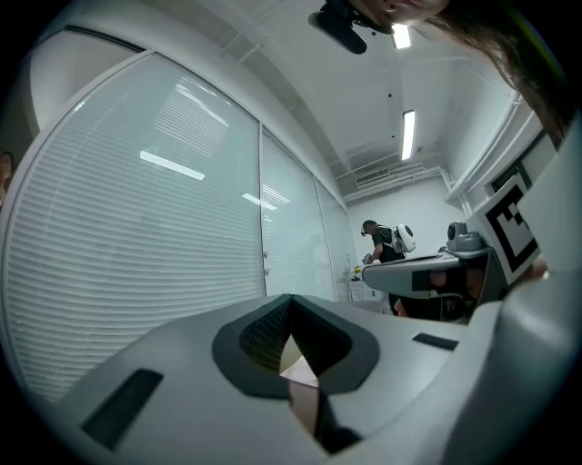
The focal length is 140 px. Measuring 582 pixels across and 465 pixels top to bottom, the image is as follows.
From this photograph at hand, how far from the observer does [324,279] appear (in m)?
1.330

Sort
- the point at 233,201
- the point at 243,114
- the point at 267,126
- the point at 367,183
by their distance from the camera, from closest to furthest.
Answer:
the point at 233,201
the point at 243,114
the point at 267,126
the point at 367,183

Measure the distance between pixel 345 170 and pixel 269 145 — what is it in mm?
2890

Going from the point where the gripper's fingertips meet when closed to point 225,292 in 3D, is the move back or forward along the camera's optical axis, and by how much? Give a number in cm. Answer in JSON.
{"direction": "forward", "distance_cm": 40.7}

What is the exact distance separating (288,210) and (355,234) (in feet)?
9.780

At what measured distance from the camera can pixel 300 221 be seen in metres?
1.224

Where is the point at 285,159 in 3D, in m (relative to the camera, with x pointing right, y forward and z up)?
(-0.050, 1.341, 0.743)

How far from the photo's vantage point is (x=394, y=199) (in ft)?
10.388

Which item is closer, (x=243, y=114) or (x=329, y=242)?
(x=243, y=114)

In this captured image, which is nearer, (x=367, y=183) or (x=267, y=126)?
(x=267, y=126)

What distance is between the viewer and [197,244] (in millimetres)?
479

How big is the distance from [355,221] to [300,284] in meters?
3.211

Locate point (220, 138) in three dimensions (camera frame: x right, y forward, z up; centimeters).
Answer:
(-41.5, 67.2, 54.5)

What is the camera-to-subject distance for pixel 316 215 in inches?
63.55

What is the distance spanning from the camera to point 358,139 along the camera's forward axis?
2428 mm

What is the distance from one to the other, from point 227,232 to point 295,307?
0.594m

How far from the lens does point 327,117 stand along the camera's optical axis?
2005 millimetres

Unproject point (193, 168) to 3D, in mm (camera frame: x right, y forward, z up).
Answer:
(-442, 516, 281)

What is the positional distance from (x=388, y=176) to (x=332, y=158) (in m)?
1.582

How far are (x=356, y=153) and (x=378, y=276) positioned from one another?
355.3 centimetres

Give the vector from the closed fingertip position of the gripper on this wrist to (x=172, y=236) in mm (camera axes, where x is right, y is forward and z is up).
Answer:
(-435, 295, 30)

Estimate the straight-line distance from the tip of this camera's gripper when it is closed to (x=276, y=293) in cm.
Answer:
71.1

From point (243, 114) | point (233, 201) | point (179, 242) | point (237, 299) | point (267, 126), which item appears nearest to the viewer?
point (179, 242)

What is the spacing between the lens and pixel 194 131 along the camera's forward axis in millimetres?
530

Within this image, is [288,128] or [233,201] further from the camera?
[288,128]

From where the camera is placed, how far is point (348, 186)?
146.21 inches

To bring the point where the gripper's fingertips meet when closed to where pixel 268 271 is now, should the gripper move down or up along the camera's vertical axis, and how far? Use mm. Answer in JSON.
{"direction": "down", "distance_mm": 173}
